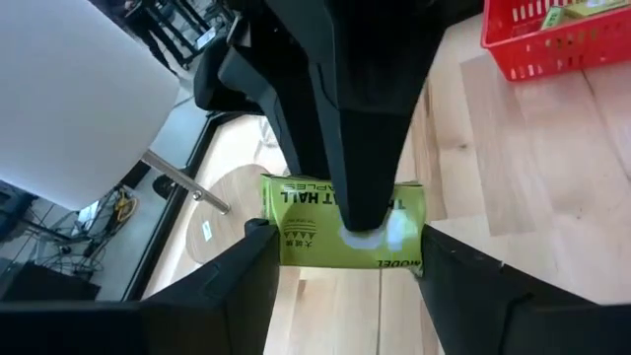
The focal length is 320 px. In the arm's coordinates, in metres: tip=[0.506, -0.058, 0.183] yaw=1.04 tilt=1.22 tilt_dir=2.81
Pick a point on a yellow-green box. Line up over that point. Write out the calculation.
Yellow-green box: at (340, 223)
Going straight down, the gripper lands at: (347, 235)
Error right in the image ≈ 0.003 m
Error up in the image ≈ -0.003 m
Image right, in the arm's axes = (cos(yaw), sin(yaw)) = (cos(1.04), sin(1.04)) = (0.506, 0.862)
Image up, in the arm's axes = (-sin(yaw), cos(yaw)) = (-0.862, 0.506)
Move = error right × image right + error up × image up = 0.003 × (0.506, 0.862) + (-0.003) × (-0.862, 0.506) = (0.004, 0.001) m
Goal = tip + move = (0.506, -0.058) + (0.004, 0.001) = (0.510, -0.057) m
Distance to move = √(0.004² + 0.001²) = 0.004 m
Lined up before moving (within 0.02 m)? 0.004 < 0.02, so yes
